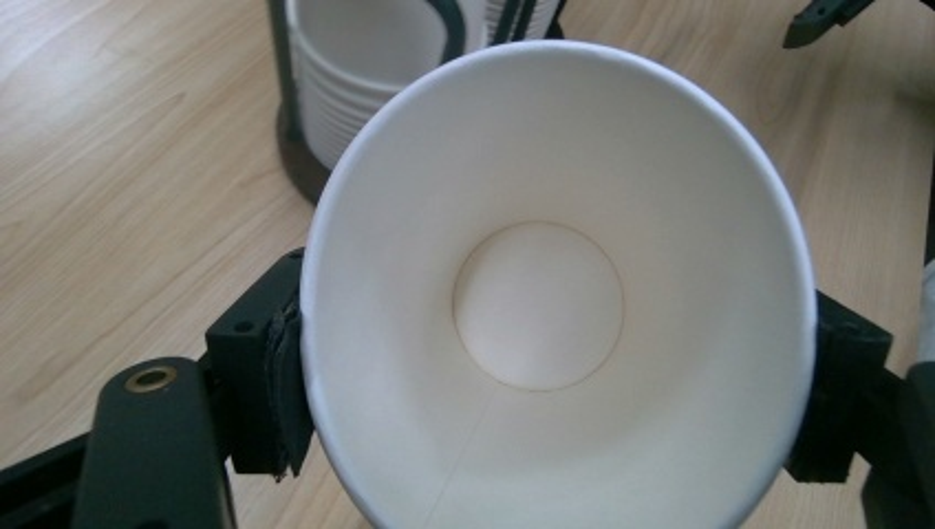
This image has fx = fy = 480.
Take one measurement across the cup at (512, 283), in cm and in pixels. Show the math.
Real size ≈ 7.7 cm
Endpoints: (302, 285), (811, 281)
Apparent size = √((811 - 302)² + (285 - 281)²) = 509 px
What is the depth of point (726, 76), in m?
0.341
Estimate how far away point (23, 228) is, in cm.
19.8
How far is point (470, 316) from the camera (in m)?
0.127
